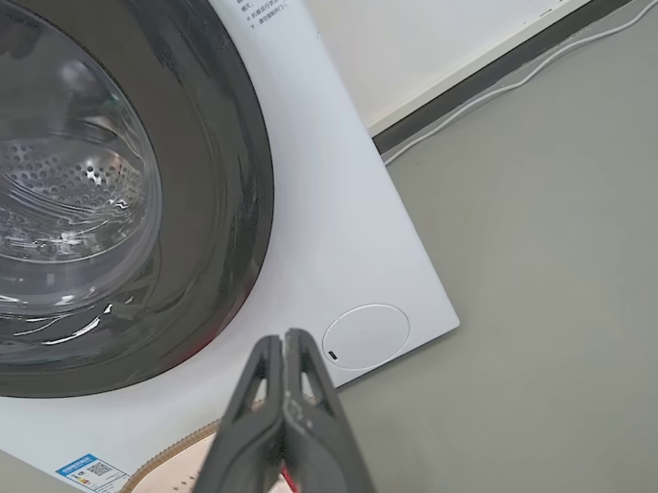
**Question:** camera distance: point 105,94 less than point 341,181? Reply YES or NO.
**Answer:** YES

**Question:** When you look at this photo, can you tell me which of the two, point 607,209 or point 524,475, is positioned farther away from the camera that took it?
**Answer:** point 607,209

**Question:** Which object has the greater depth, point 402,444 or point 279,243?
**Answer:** point 402,444

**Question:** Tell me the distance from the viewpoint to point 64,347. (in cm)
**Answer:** 45.0 cm

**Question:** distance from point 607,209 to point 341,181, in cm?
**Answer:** 39.7 cm

